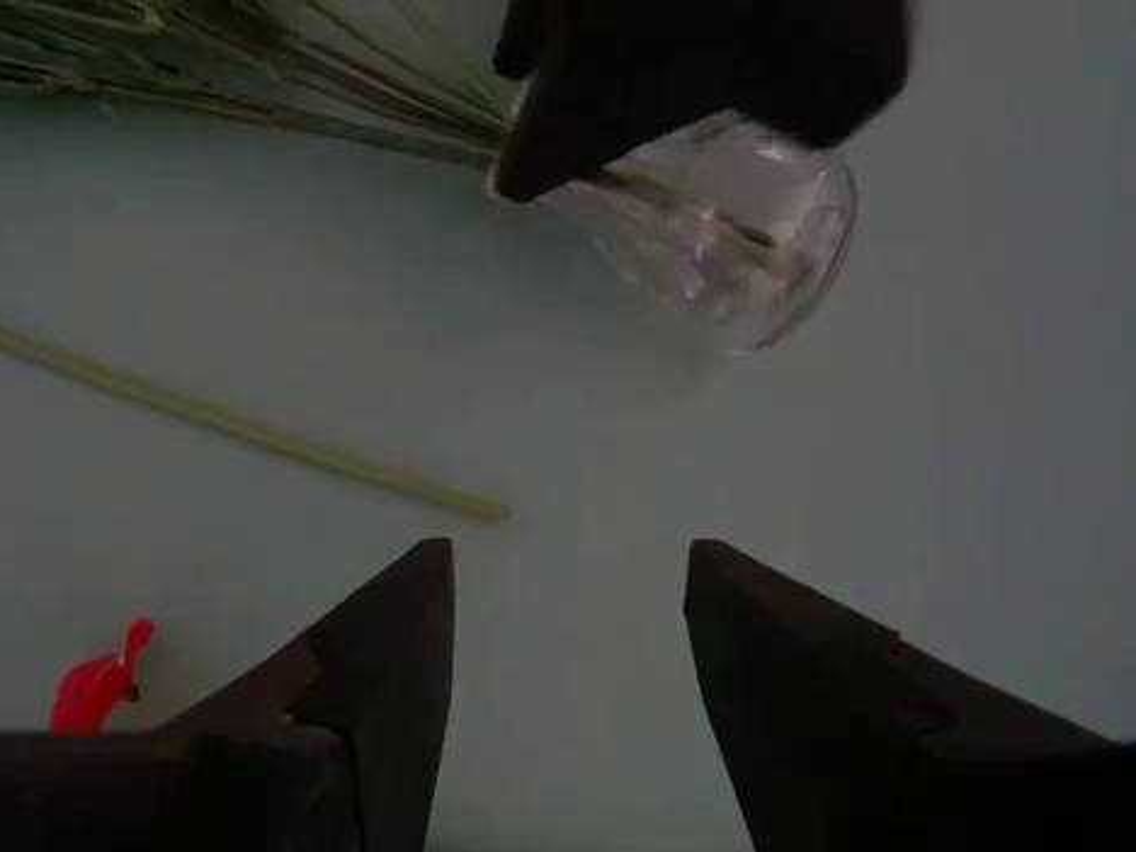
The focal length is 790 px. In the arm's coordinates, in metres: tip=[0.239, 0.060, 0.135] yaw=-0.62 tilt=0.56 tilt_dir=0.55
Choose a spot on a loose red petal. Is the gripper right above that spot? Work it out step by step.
Loose red petal: pixel (100, 693)
Where the gripper would land: (433, 578)
Gap right in the picture ≈ -0.088 m
Gap up in the picture ≈ -0.028 m
Picture right, in the arm's axes = (cos(yaw), sin(yaw)) = (cos(-0.62), sin(-0.62)) = (0.814, -0.581)
Picture up, in the arm's axes = (-sin(yaw), cos(yaw)) = (0.581, 0.814)
Move = gap right × picture right + gap up × picture up = -0.088 × (0.814, -0.581) + (-0.028) × (0.581, 0.814) = (-0.088, 0.028) m
Goal = tip + move = (0.239, 0.060) + (-0.088, 0.028) = (0.151, 0.088) m
Length of the move = √((-0.088)² + 0.028²) = 0.092 m
Lined up (within 0.02 m)? 0.092 ≥ 0.02, so no
